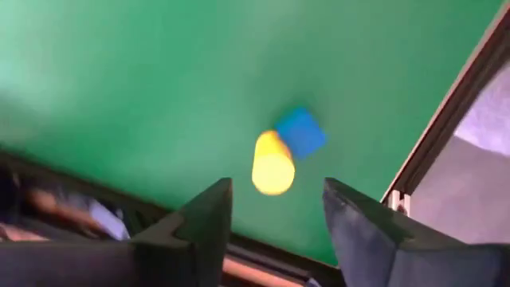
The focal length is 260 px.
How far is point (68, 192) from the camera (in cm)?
23.9
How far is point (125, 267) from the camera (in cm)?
3.5
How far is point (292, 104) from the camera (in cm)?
22.8
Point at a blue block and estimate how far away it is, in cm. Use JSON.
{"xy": [301, 135], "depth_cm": 20.7}
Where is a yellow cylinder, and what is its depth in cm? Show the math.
Position in the image: (273, 171)
Opposite edges: (253, 163), (292, 163)
Size in the image = 292 − 253 = 39 px
Real size ≈ 2.7 cm
Depth = focal length × real size / size in the image = 260 × 2.7 / 39 = 18.0 cm
